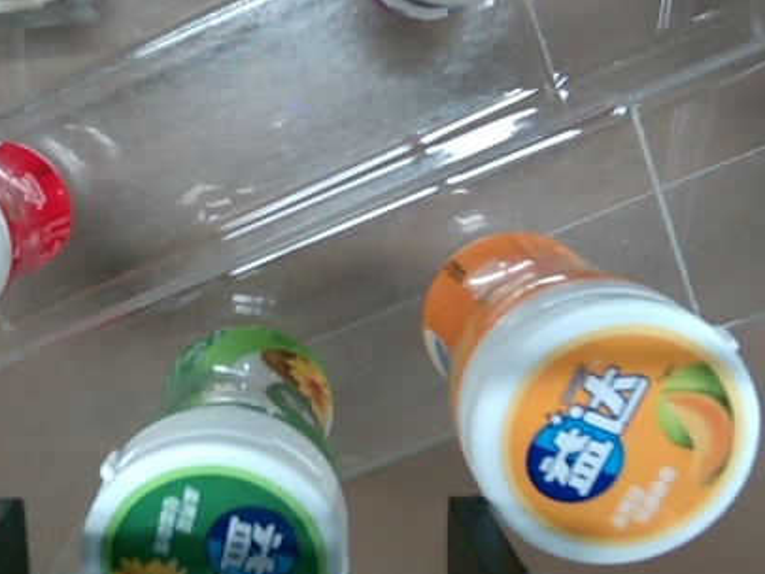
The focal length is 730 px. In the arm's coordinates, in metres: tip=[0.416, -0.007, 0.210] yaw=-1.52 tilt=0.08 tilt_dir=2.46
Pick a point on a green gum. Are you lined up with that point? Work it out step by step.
Green gum: at (220, 548)
Where the gripper would land: (244, 505)
Error right in the image ≈ -0.003 m
Error up in the image ≈ -0.002 m
Image right, in the arm's axes = (cos(yaw), sin(yaw)) = (cos(-1.52), sin(-1.52)) = (0.051, -0.999)
Image up, in the arm's axes = (-sin(yaw), cos(yaw)) = (0.999, 0.051)
Move = error right * image right + error up * image up = -0.003 * (0.051, -0.999) + (-0.002) * (0.999, 0.051) = (-0.002, 0.003) m
Target = tip + move = (0.416, -0.007) + (-0.002, 0.003) = (0.414, -0.004) m
Length of the move = sqrt((-0.002)^2 + 0.003^2) = 0.004 m
Lined up (within 0.02 m)? 0.004 < 0.02, so yes
